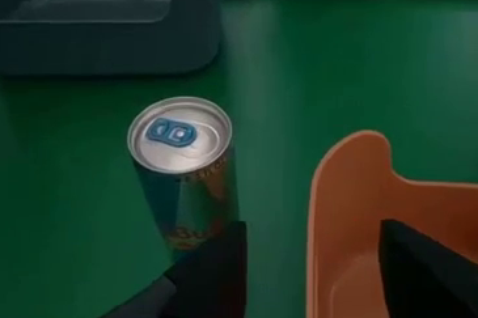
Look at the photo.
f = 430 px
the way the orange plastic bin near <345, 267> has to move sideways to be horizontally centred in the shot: left.
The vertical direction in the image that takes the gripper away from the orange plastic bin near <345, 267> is up.
